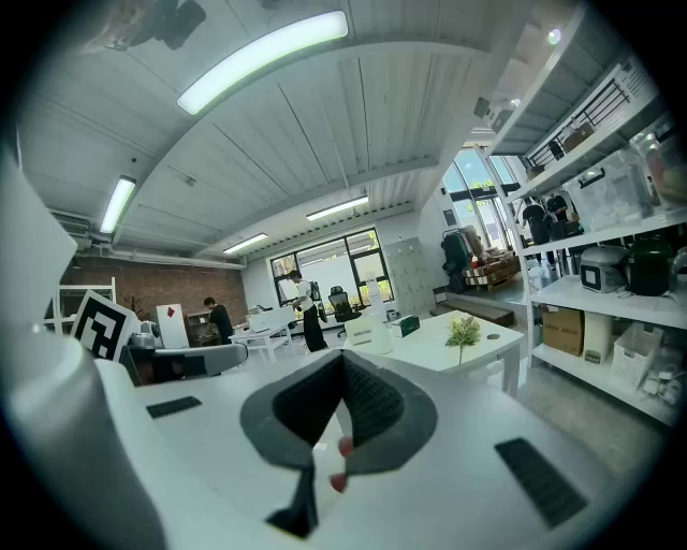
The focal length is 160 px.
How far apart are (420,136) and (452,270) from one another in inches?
118.02

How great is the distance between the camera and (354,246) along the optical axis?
459.0 centimetres

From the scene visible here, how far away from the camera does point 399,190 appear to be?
331.4cm

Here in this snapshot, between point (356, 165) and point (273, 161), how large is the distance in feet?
4.118

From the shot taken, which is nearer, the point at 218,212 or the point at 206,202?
the point at 206,202

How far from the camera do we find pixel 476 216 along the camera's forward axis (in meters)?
3.886

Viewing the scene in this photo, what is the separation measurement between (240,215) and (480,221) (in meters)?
6.148

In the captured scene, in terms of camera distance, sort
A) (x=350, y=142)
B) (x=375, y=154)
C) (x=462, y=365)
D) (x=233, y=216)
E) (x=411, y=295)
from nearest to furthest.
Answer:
(x=462, y=365), (x=350, y=142), (x=375, y=154), (x=233, y=216), (x=411, y=295)

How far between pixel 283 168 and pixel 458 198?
4806 mm

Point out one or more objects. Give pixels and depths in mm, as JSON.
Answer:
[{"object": "flowers", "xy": [465, 332], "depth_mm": 551}]

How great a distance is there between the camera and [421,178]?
294.6 cm

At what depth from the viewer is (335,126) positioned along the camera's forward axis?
57.99 inches

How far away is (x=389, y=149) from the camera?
201.8cm

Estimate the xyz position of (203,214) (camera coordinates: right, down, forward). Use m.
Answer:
(-2.409, -1.013, 2.203)

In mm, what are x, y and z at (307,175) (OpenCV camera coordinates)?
(-538, -1486, 2234)

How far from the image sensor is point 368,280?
393.7cm

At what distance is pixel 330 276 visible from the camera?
4700 millimetres

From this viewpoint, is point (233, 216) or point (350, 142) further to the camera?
point (233, 216)
